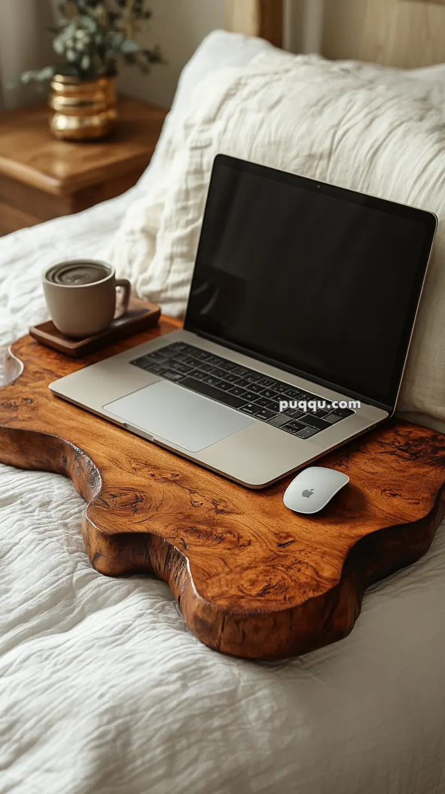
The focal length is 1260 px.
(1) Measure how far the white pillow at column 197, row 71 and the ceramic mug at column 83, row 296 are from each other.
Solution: Approximately 0.59 m
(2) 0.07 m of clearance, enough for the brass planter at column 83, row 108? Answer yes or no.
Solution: No
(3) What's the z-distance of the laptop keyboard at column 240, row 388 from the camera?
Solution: Approximately 1.59 m
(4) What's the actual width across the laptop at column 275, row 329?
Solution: Approximately 0.31 m
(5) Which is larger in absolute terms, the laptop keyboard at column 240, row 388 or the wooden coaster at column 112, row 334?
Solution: The laptop keyboard
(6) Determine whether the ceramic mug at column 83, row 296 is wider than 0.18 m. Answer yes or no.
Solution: No
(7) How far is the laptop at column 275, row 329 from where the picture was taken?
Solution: Approximately 1.64 m
